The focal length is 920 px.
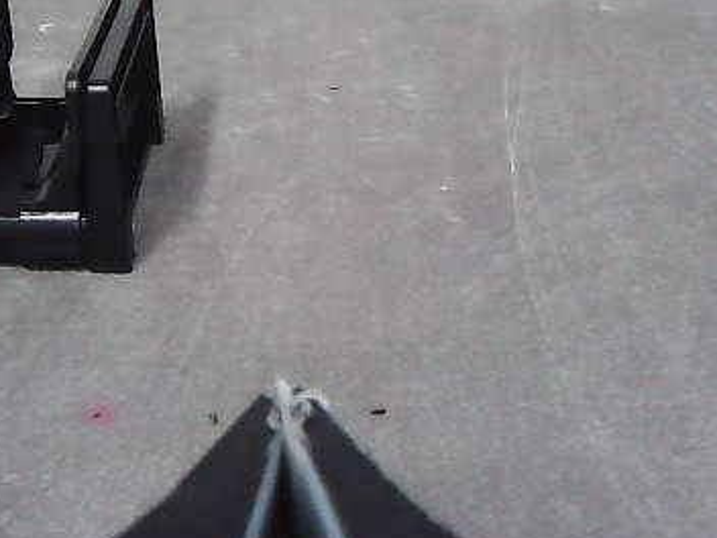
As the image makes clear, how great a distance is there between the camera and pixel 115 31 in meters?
0.349

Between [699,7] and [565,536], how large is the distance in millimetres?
453

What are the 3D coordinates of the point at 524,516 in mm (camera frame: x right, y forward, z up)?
(46, 265, -69)

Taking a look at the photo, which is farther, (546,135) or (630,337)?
(546,135)

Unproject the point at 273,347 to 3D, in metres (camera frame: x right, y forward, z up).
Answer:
(-0.029, 0.317, -0.027)

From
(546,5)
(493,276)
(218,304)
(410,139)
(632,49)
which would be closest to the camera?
(218,304)

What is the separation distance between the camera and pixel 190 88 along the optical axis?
484 millimetres

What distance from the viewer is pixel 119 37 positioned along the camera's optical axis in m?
0.346

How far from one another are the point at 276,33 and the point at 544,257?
10.18 inches

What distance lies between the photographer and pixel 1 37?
400 millimetres

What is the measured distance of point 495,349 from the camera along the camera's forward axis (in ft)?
1.056

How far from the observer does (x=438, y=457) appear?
0.921ft

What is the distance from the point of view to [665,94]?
495mm

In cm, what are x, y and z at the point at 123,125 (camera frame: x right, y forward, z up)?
(-8.7, 33.4, 5.3)

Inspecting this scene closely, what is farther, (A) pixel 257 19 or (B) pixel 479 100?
(A) pixel 257 19

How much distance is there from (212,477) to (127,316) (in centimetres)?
23.7

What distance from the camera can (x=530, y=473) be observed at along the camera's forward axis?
0.277m

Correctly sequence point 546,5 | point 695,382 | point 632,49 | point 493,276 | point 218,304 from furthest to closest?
point 546,5 → point 632,49 → point 493,276 → point 218,304 → point 695,382

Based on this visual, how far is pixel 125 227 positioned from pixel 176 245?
0.028m

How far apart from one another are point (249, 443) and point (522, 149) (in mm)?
352

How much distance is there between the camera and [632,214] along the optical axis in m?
0.397

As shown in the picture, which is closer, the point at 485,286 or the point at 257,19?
the point at 485,286

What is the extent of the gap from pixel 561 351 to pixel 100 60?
7.59 inches
